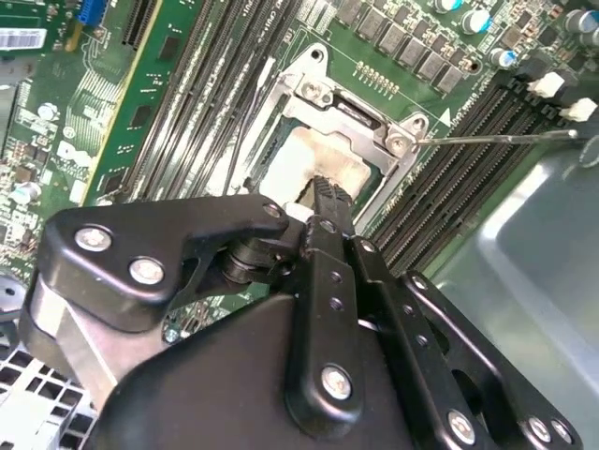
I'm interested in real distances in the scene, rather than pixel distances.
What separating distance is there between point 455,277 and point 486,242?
0.024 metres

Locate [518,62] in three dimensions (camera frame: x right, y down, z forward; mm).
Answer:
(95, -70, 159)

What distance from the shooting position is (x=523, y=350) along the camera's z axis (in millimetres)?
145

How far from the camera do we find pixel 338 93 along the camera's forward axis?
16.2 centimetres

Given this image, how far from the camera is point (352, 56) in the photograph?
0.158m

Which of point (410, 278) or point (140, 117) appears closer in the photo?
point (410, 278)

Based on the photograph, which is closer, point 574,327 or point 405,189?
point 574,327

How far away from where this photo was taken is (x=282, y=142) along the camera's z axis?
6.75 inches

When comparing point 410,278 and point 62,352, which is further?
point 410,278

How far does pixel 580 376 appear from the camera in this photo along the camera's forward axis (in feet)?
0.404

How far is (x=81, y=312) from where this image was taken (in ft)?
0.215

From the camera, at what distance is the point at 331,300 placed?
83 mm

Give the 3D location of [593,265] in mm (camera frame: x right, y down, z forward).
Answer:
(111, 16, 137)

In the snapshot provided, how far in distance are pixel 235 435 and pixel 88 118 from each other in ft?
0.542

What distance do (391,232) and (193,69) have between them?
0.407 ft

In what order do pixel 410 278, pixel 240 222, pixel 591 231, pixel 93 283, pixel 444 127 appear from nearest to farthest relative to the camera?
pixel 93 283, pixel 240 222, pixel 410 278, pixel 591 231, pixel 444 127

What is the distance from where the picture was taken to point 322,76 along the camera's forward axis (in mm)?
160

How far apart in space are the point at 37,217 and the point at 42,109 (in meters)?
0.060

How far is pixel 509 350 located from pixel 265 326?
12.4cm

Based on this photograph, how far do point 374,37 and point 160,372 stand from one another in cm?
15.0

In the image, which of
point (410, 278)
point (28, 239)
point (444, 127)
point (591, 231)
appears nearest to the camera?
point (410, 278)

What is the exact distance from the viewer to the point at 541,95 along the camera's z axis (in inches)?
5.95

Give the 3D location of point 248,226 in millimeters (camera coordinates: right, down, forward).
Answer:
(-13, 1, 101)
